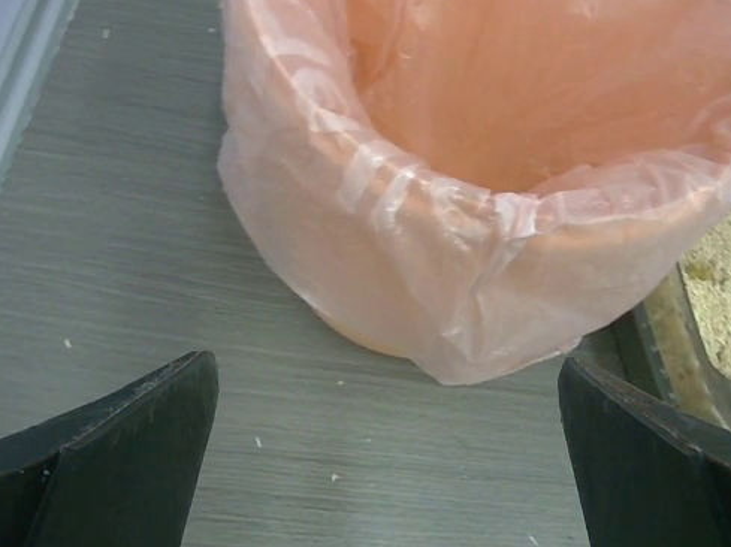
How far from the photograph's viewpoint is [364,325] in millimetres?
302

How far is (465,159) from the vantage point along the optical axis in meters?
0.42

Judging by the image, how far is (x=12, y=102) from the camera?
49.5 cm

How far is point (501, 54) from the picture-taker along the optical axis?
14.03 inches

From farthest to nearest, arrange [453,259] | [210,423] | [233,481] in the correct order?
[233,481]
[453,259]
[210,423]

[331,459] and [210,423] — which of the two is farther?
[331,459]

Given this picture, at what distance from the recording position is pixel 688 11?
0.919 feet

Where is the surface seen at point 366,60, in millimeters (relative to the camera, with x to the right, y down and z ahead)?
(1, -139, 389)

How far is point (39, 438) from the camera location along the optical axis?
0.296 ft

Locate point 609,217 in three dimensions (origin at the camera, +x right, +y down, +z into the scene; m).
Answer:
(0.084, -0.019, 0.198)

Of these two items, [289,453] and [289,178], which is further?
[289,453]

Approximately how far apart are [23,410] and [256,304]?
0.16m

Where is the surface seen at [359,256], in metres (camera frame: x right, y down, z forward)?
(-0.002, -0.007, 0.239)

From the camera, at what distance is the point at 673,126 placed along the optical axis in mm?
284

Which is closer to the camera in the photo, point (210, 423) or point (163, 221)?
point (210, 423)

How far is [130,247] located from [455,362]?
11.08 inches

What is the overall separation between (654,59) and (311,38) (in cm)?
18.0

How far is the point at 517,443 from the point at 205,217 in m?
0.29

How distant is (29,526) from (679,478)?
3.55 inches

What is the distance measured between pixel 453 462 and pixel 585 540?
107mm

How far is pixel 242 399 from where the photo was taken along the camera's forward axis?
402 mm

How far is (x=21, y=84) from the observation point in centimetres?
49.8

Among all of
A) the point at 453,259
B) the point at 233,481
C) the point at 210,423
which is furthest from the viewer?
the point at 233,481
